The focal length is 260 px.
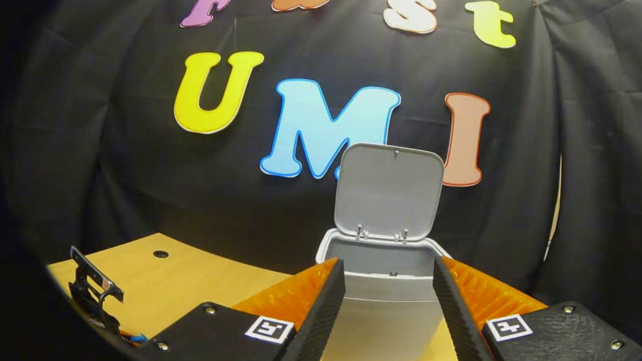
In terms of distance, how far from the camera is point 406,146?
2.035ft

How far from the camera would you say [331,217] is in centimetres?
66.7

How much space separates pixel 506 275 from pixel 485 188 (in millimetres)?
371

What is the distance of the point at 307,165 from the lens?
2.120ft

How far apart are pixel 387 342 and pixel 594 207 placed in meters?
0.66

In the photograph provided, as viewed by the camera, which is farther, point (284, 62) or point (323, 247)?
point (284, 62)

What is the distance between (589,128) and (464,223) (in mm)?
524

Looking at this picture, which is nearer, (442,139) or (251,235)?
(442,139)

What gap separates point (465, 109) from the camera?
0.60 meters

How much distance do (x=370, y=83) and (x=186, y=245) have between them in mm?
853

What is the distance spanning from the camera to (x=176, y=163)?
2.356ft

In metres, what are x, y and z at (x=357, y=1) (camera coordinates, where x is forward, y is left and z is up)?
(0.646, -0.076, 0.689)

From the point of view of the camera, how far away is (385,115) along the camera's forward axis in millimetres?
615

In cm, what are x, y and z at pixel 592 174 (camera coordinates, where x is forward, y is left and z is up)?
(37.5, -72.3, -1.3)

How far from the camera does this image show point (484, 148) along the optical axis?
0.62 meters

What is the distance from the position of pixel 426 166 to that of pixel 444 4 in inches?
30.01

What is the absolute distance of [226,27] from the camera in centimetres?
68.2

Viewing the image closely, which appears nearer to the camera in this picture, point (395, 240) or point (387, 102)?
point (395, 240)

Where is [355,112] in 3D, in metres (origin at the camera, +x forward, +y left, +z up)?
(0.624, -0.086, 0.201)

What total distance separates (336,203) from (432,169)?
0.19 metres

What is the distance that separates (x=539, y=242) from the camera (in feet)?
1.85
